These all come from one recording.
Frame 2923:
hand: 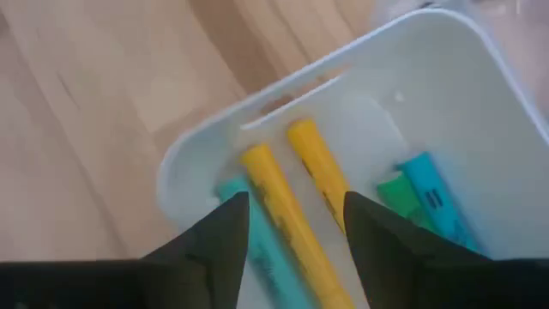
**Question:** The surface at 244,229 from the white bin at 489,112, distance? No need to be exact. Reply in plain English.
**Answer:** The segment joining the surface at 244,229 and the white bin at 489,112 has a length of 11cm.

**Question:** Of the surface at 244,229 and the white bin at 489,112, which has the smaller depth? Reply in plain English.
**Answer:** Comparing how far the surface at 244,229 and the white bin at 489,112 are from the camera, the nearer is the surface at 244,229.

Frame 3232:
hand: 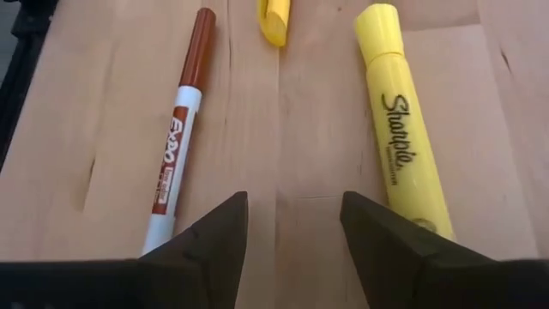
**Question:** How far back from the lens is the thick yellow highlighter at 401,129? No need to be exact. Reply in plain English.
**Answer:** The distance between the lens and the thick yellow highlighter at 401,129 is 10cm.

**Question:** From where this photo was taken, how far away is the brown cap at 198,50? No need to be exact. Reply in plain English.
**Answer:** The camera depth at the brown cap at 198,50 is 13cm.

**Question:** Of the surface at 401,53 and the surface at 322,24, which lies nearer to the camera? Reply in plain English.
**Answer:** Between the surface at 401,53 and the surface at 322,24, the lens is nearest to the surface at 401,53.

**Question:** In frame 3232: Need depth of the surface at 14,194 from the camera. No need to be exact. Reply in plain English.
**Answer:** The distance from the camera to the surface at 14,194 is 14cm.

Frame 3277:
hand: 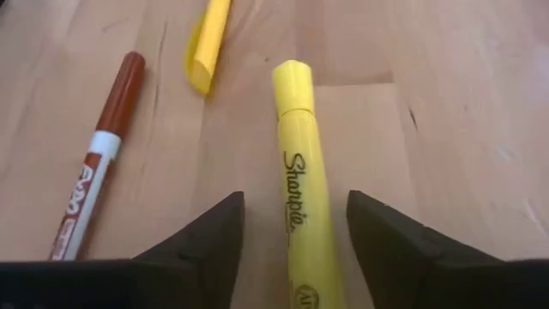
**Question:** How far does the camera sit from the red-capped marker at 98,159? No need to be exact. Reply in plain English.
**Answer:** The red-capped marker at 98,159 lies at roughly 12cm from the camera.

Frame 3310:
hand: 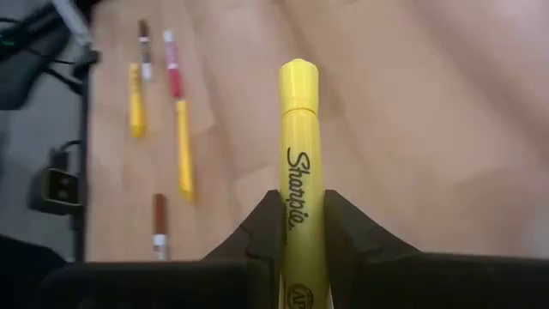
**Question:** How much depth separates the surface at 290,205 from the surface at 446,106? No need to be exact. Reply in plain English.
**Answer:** Subtracting the depth of the surface at 290,205 from that of the surface at 446,106 gives 16cm.

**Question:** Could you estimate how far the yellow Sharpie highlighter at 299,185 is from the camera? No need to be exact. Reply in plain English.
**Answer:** By my estimate, the yellow Sharpie highlighter at 299,185 is 10cm from the camera.

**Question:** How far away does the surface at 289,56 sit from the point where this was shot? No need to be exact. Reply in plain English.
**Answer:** The surface at 289,56 is at a depth of 34cm.

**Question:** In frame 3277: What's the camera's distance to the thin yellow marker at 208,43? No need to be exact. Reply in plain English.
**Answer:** Measured from the camera, the thin yellow marker at 208,43 is 14cm away.

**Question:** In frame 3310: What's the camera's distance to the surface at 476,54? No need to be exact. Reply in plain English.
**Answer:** The z-distance from the camera to the surface at 476,54 is 26cm.

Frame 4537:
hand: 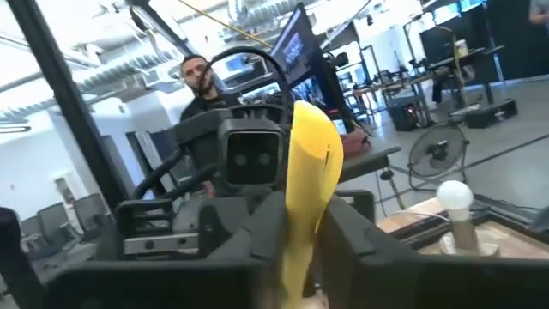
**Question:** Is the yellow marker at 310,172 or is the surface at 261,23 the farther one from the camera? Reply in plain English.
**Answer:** Seen from the camera, of the yellow marker at 310,172 and the surface at 261,23 the further one is the surface at 261,23.

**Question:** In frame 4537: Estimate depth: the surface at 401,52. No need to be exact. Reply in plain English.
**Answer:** Measured from the camera, the surface at 401,52 is 476cm away.

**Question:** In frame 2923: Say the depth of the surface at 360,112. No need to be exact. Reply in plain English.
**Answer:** The photo places the surface at 360,112 at a depth of 18cm.

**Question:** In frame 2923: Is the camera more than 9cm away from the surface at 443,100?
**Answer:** Yes.

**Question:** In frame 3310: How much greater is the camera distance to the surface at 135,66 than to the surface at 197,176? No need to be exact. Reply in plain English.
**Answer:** How much farther the surface at 135,66 is than the surface at 197,176 from the camera: 11cm.

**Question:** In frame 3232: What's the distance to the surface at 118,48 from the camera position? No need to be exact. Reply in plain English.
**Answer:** The surface at 118,48 lies at roughly 15cm from the camera.

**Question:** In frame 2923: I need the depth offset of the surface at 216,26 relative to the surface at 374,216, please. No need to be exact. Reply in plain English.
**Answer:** Along the optical axis, the surface at 216,26 is offset behind the surface at 374,216 by 11cm.

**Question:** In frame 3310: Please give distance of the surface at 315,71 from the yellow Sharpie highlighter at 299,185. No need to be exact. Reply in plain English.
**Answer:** From the surface at 315,71 to the yellow Sharpie highlighter at 299,185 it is 5cm.

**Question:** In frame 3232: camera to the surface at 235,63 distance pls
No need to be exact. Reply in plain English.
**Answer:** The depth of the surface at 235,63 is 14cm.

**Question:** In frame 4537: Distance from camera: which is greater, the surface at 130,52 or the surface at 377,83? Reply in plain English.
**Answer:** Of the surface at 130,52 and the surface at 377,83, the camera is farther from the surface at 377,83.

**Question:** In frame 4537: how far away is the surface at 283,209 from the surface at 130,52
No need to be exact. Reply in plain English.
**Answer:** The Euclidean distance from the surface at 130,52 to the surface at 283,209 measures 482cm.

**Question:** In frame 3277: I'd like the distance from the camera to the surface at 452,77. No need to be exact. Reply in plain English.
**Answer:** Along the camera's viewing axis, the surface at 452,77 is 13cm out.

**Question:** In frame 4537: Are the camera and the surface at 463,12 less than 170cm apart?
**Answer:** No.

